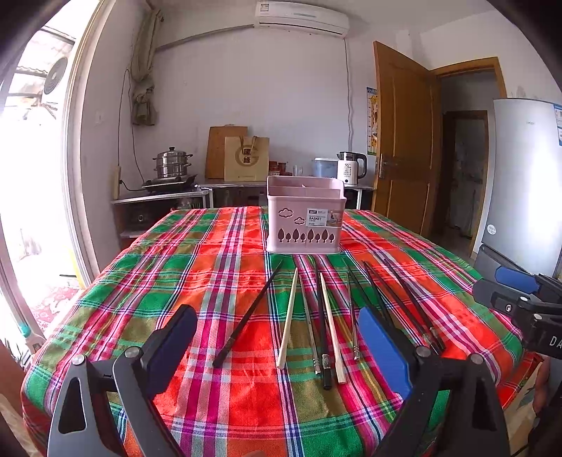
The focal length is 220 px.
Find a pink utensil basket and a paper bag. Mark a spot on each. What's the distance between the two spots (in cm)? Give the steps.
Pink utensil basket: pixel (307, 208), depth ≈ 38.5 cm
Paper bag: pixel (246, 154), depth ≈ 139.1 cm
Gap in the image plane ≈ 62.5 cm
Depth gap = 139.1 − 38.5 = 100.6 cm
Total distance = √(gap in the image plane² + depth gap²) = √(62.5² + 100.6²) = 118.4 cm
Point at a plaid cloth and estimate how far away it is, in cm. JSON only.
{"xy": [206, 259], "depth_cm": 37.3}
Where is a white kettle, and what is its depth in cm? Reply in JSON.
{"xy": [348, 165], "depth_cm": 132.8}
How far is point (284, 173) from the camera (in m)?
1.666
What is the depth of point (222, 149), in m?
1.558
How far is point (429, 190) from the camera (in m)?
1.565
